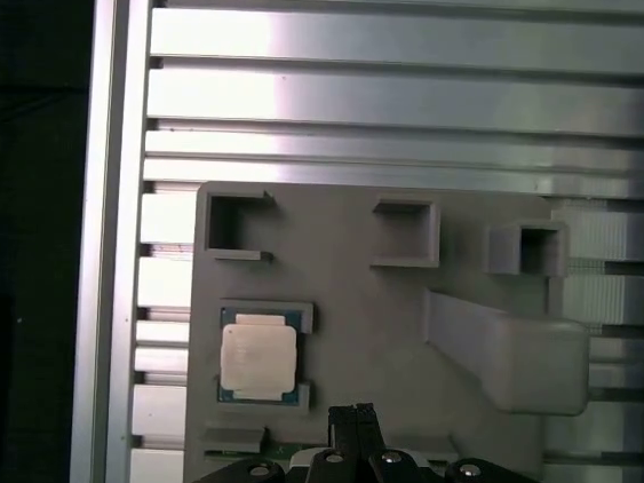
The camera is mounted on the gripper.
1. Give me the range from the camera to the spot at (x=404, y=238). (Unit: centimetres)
~27.8 centimetres.
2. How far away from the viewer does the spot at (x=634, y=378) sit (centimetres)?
~27.9 centimetres.
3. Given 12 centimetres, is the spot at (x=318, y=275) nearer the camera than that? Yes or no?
No.
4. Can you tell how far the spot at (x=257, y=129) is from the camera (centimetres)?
~28.9 centimetres.
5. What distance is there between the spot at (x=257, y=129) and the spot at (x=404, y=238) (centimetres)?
~11.5 centimetres.
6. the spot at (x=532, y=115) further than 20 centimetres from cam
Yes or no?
Yes.
